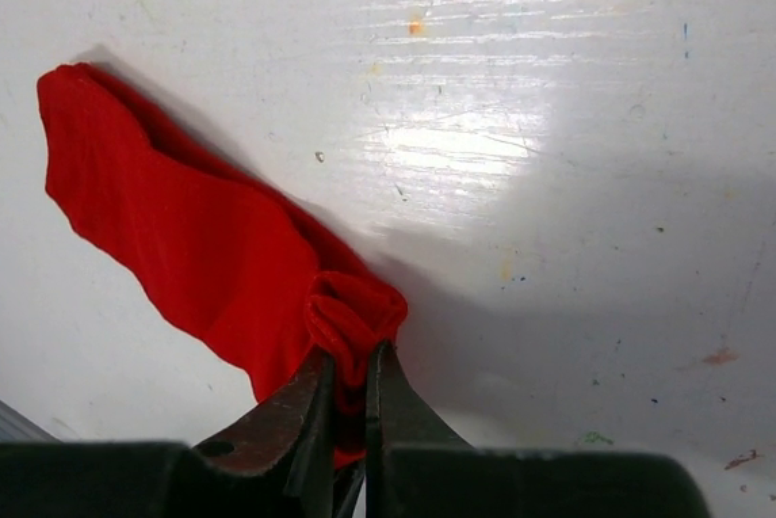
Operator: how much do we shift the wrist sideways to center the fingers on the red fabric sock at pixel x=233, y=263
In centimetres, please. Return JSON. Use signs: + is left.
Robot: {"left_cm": 4.2}
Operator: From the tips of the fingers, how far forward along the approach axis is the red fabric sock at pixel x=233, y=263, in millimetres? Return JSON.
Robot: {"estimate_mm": 36}
